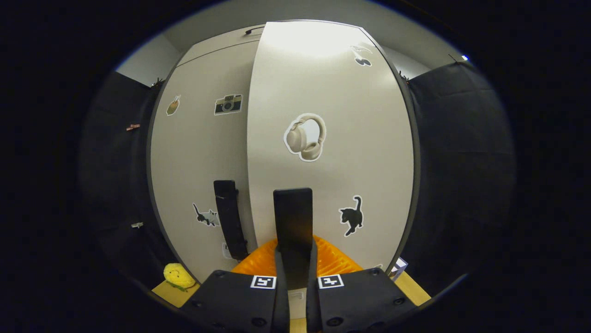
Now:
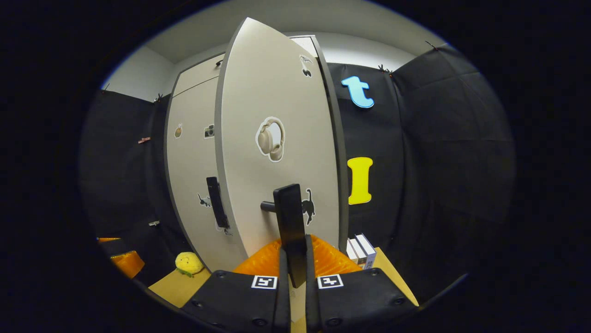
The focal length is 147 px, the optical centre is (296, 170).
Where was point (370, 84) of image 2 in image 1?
hidden
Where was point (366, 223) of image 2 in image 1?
hidden
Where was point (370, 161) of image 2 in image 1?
hidden
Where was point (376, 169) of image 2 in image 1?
hidden
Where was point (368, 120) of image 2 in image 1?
hidden
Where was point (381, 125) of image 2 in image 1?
hidden
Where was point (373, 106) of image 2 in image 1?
hidden
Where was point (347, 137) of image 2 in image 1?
hidden
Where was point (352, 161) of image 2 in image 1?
hidden
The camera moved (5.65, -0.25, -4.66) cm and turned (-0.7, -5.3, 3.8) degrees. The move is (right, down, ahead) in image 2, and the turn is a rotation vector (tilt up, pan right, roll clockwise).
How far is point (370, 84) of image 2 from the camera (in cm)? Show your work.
In image 1: hidden, so can't triangulate
Depth by eye ≈ 69.0 cm
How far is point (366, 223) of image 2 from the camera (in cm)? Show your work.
In image 1: hidden, so can't triangulate
Depth by eye ≈ 75.8 cm
